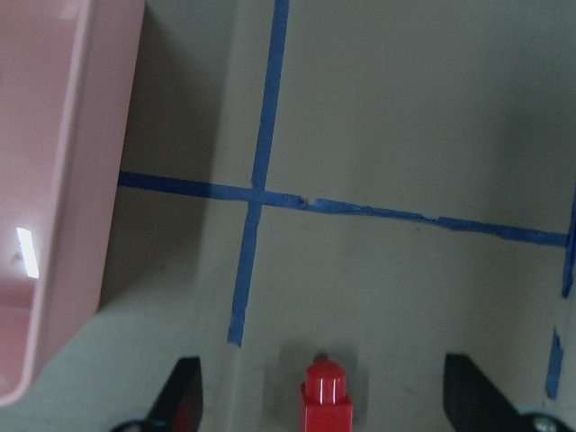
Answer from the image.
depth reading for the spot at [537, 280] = 0.306 m
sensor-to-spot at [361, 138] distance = 0.292 m
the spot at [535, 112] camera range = 0.302 m
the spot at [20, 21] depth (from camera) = 0.271 m
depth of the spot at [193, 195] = 0.284 m
